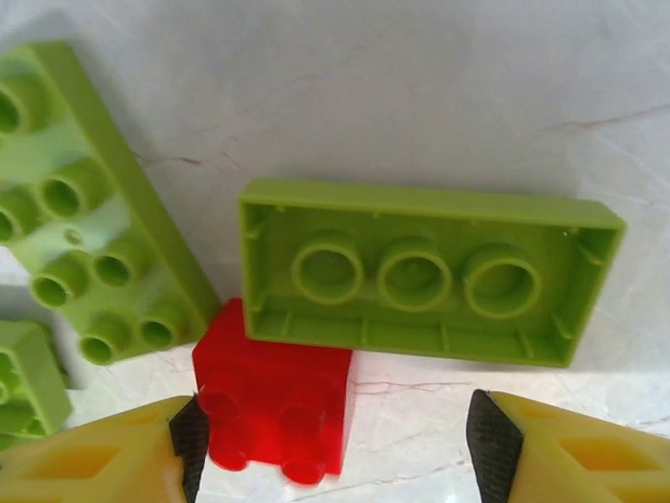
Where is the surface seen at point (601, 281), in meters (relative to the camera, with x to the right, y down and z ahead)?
(0.045, 0.005, 0.072)

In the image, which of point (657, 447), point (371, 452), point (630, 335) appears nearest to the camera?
point (657, 447)

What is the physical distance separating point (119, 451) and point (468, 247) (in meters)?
0.067

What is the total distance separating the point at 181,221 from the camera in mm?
90

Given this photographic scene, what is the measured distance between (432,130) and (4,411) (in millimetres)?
128

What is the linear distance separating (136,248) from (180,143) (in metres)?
0.022

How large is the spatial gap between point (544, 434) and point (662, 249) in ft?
0.148

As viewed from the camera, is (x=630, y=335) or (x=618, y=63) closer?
(x=618, y=63)

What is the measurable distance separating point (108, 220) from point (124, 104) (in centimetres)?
2.2

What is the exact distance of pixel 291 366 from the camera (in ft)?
0.272

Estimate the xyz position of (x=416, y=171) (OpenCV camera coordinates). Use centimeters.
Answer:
(1.5, -1.5, 8.1)

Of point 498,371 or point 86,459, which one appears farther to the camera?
point 498,371

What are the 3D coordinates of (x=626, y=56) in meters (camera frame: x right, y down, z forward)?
(0.047, -0.031, 0.069)

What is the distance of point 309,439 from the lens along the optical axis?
8.8 cm

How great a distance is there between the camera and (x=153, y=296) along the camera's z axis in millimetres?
88

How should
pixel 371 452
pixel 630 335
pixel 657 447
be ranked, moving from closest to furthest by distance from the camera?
pixel 657 447 → pixel 630 335 → pixel 371 452

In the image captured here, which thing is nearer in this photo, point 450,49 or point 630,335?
point 450,49

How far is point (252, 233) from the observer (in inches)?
2.94

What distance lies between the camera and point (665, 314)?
9.1cm

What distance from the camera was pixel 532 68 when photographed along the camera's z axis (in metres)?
0.071

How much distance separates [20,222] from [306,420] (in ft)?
0.218

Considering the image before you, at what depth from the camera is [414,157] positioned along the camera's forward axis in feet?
0.261

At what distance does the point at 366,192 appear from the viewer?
7.3cm
